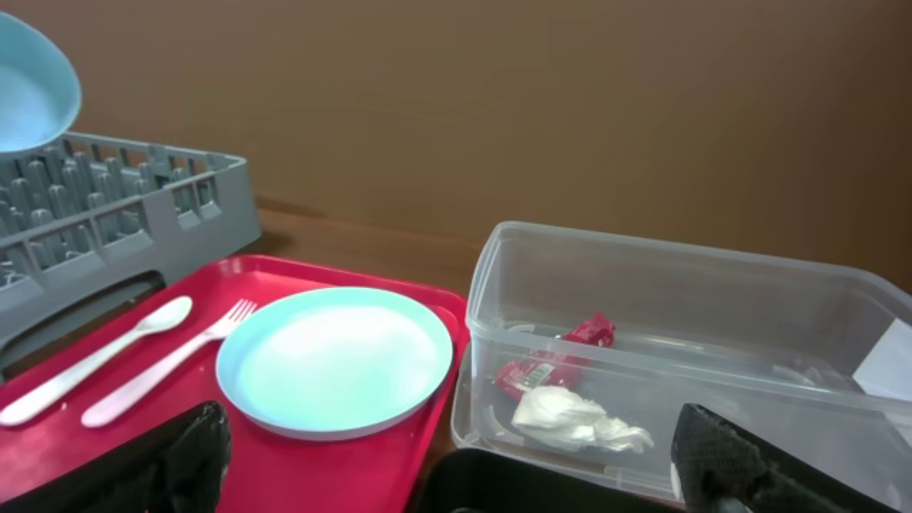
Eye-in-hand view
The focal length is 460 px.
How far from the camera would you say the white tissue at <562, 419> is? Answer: 11.6 inches
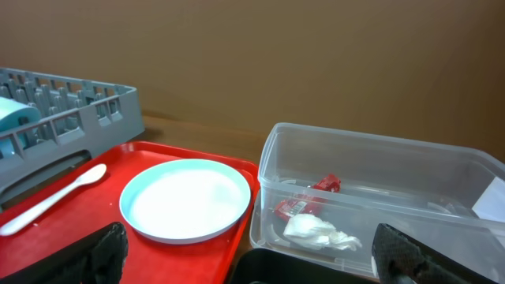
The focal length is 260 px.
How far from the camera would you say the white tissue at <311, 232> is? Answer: 11.6 inches
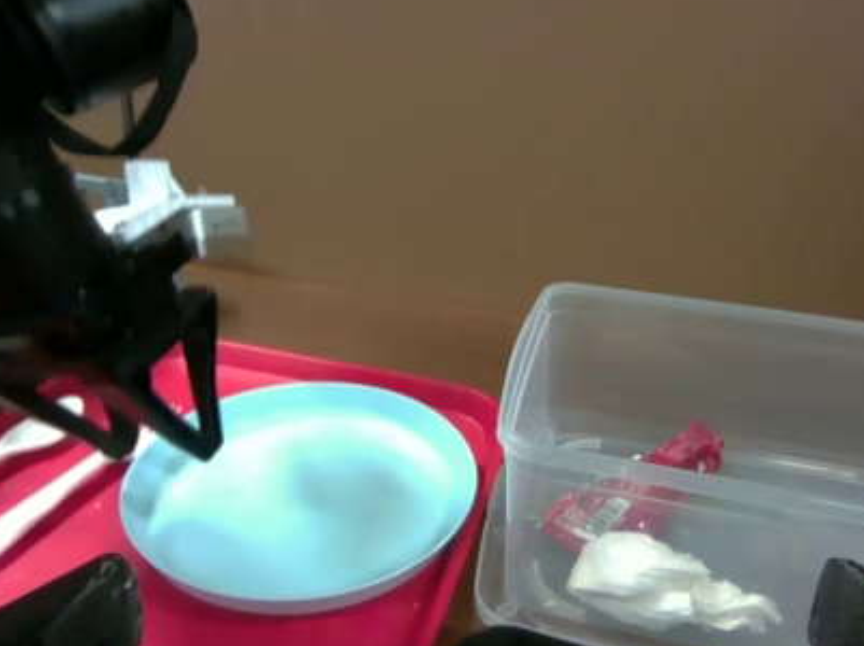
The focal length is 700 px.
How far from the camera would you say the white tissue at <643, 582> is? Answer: 11.6 inches
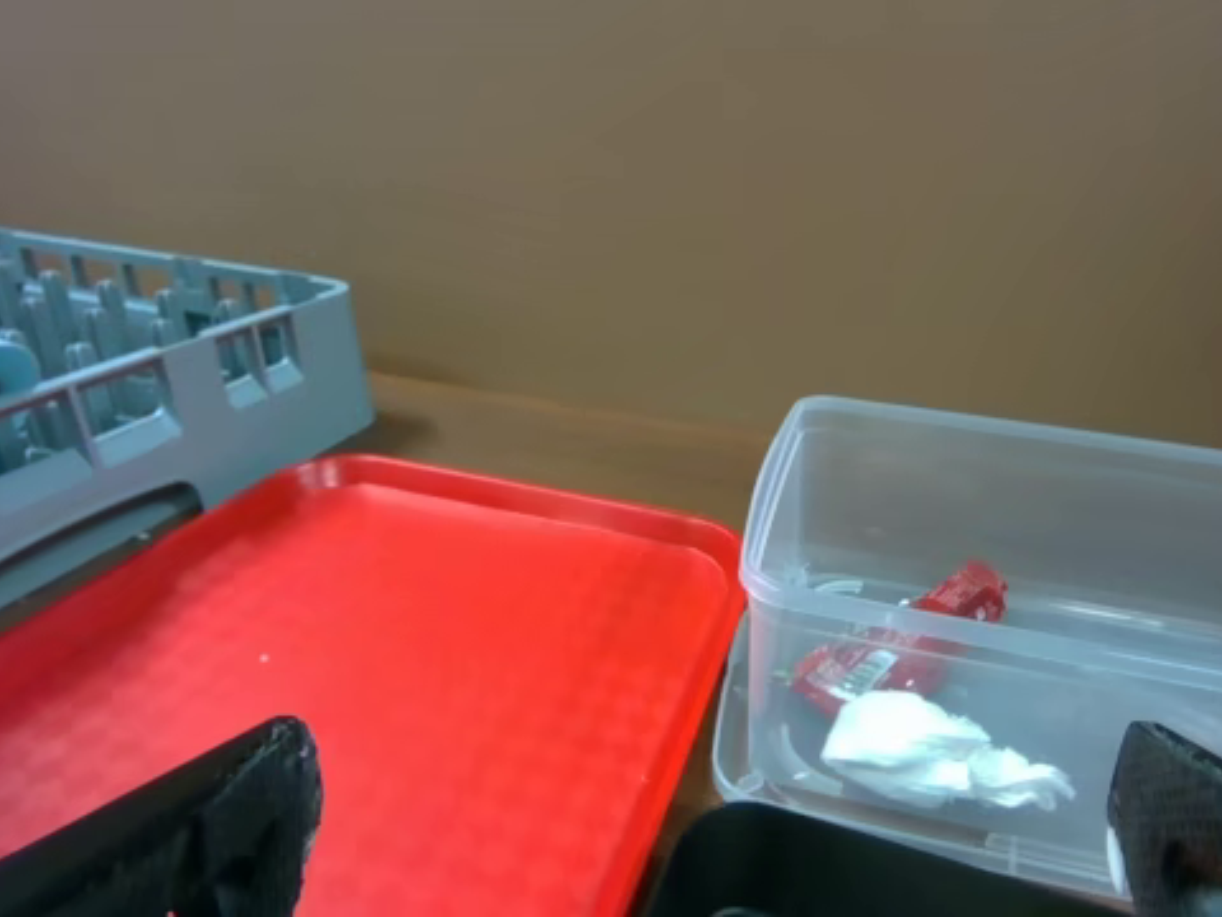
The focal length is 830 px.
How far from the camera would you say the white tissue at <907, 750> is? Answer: 11.6 inches
